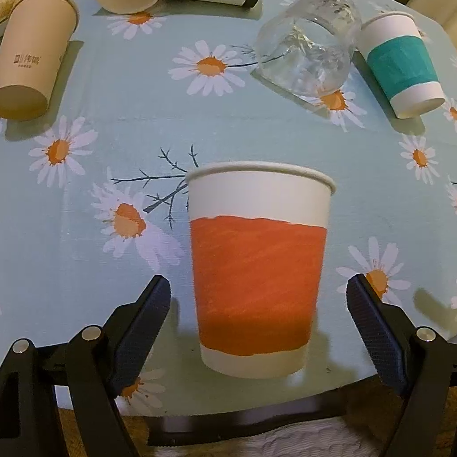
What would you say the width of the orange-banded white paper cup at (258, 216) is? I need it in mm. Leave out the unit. 56
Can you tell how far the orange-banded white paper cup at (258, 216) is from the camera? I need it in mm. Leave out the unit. 104
